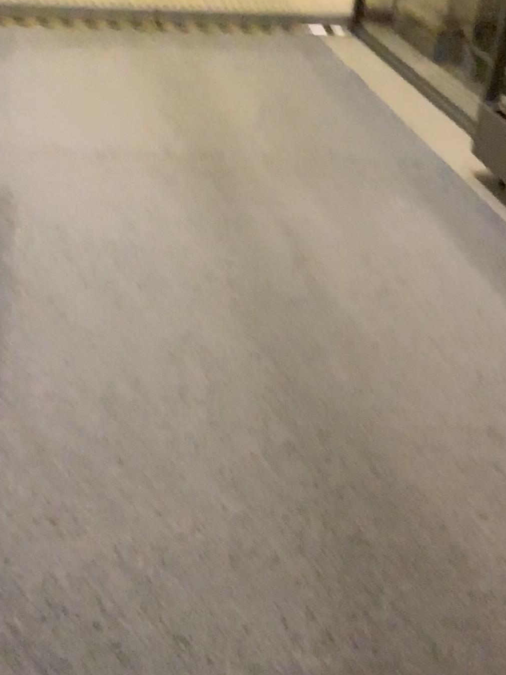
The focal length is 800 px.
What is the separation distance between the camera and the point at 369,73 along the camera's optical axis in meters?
4.89

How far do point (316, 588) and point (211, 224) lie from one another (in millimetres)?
1662

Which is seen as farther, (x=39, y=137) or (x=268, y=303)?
(x=39, y=137)

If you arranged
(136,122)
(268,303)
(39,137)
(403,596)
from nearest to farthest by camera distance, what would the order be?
(403,596)
(268,303)
(39,137)
(136,122)

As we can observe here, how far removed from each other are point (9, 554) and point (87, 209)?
1.65 metres

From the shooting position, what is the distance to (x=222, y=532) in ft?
5.73

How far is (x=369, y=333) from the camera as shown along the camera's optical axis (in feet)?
7.99

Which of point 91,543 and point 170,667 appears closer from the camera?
point 170,667

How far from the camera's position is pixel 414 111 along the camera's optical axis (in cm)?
430

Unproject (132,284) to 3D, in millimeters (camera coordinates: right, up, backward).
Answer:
(-389, 172, -2584)

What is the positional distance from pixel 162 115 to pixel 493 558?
9.50 feet

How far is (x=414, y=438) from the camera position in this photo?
6.72ft

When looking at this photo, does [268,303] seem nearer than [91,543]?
No

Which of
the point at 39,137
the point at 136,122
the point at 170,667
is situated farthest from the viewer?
the point at 136,122

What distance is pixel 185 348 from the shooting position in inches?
91.1

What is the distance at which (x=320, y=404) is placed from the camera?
2.14 m

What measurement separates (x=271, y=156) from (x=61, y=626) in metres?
2.53

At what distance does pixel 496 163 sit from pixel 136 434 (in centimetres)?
206

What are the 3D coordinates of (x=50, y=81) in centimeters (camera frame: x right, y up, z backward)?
(-109, 137, -426)

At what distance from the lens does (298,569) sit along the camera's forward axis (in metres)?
1.68

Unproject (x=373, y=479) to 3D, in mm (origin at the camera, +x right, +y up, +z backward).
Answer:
(288, -340, -1914)

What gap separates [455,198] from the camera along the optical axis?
333 cm

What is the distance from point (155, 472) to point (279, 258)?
3.74 ft
